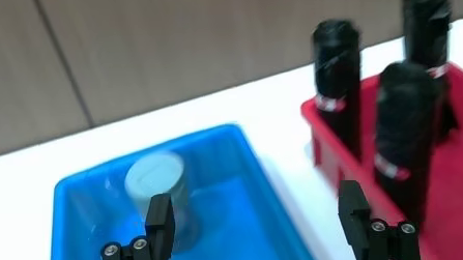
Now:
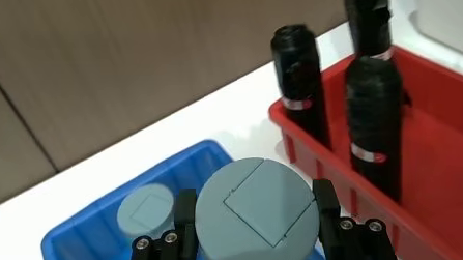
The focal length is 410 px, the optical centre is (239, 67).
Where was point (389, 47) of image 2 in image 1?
[444, 63]
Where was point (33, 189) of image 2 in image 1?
[66, 137]
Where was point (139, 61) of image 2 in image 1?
[185, 35]
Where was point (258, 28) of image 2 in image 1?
[311, 24]
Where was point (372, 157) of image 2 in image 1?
[394, 172]
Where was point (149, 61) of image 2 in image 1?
[195, 37]
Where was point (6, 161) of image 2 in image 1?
[47, 105]
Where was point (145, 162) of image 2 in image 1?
[172, 134]
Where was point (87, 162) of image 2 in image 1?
[120, 123]
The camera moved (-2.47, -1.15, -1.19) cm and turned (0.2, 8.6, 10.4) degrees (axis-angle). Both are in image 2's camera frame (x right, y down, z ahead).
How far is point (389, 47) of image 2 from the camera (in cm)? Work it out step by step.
Match in image 1: (444, 63)
Lens distortion: small
Without the rotation = (444, 63) rotated by (-0.2, -8.6, -10.4) degrees = (369, 35)
Parallax in x = 369 - 389 = -20 px
Pixels from centre = 369 - 239 = 130 px
Depth = (focal length · move right - pixels from centre · move ahead) / parallax = (410 · (-2.47) - 130 · (-1.19)) / (-20) = (-1012.7 - (-154.7)) / (-20) = -858 / (-20) = 42.9 cm
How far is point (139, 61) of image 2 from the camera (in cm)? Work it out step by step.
Match in image 1: (185, 35)
Lens distortion: small
Without the rotation = (185, 35) rotated by (-0.2, -8.6, -10.4) degrees = (116, 52)
Parallax in x = 116 - 139 = -23 px
Pixels from centre = 116 - 239 = -123 px
Depth = (focal length · move right - pixels from centre · move ahead) / parallax = (410 · (-2.47) - (-123) · (-1.19)) / (-23) = (-1012.7 - 146.37) / (-23) = -1159.07 / (-23) = 50.4 cm
